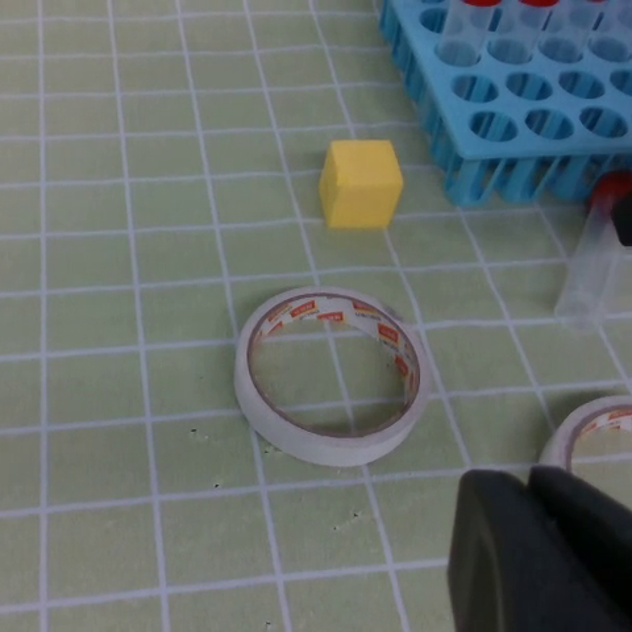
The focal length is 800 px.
**Question:** Return the name of the smaller real object: the white tape roll @ (307, 303) or the yellow cube @ (362, 177).
**Answer:** yellow cube

**Question:** If we moved the blue rack @ (526, 131) instead of the camera, which way sideways would it need to go to be horizontally centred in the photo?
**Answer:** left

**Question:** Holding the camera still, in which sideways direction must the test tube @ (465, 32) be moved to be centred in the image?
**Answer:** left

**Question:** Across the image, toward the blue rack @ (526, 131), which way does the white tape roll @ (307, 303) need to go? Left or right?
**Answer:** right

**Question:** To drag the white tape roll @ (307, 303) across to the test tube @ (465, 32), does it go up or down in the image?
**Answer:** up

**Question:** Please say whether the test tube @ (465, 32) appears left or right of the yellow cube @ (362, 177) in the photo.
**Answer:** right

**Question:** In this photo, would you say the test tube @ (465, 32) is down or up from the yellow cube @ (362, 177)?
**Answer:** up

**Question:** quick one: in the image, would the white tape roll @ (307, 303) go down or up to get to the blue rack @ (526, 131)?
**Answer:** up

